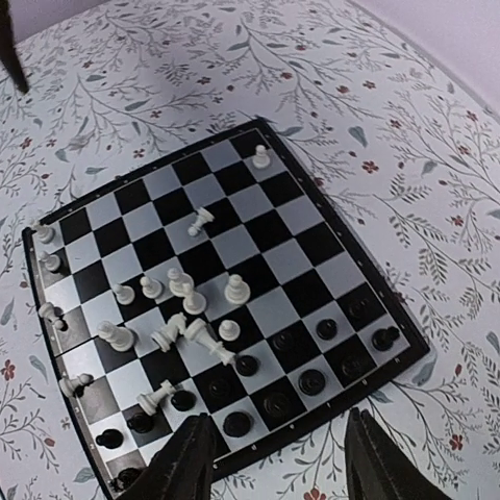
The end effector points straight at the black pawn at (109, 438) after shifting 12.2 centimeters to the left and 13.5 centimeters down.
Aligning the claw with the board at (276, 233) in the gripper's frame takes 0.3 centimeters to the right and 3.0 centimeters down.
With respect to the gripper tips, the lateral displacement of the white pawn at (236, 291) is 2.7 centimeters to the left.
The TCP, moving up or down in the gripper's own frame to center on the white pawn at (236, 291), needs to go 5.5 centimeters down.
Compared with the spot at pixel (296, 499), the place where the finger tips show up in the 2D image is higher.
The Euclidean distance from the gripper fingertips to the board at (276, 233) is 21.6 centimeters.
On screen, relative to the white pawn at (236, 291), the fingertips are lower.
